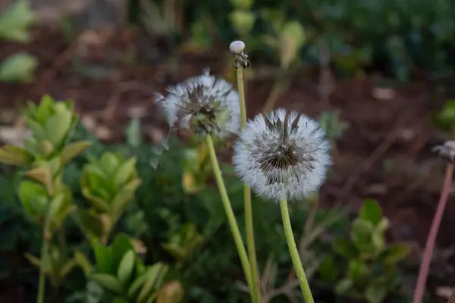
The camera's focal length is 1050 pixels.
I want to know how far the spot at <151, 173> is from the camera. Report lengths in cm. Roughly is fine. Estimated at 67 cm.
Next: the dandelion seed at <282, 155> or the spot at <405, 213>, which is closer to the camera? Should be the dandelion seed at <282, 155>.
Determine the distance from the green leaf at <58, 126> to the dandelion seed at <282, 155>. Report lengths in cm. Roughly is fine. It comes to 17 cm.
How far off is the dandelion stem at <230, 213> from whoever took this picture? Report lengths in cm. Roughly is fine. Roughly 52 cm.
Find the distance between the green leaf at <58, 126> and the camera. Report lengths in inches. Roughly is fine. Roughly 23 in from the viewpoint.
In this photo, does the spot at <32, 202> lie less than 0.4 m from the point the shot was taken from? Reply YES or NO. NO
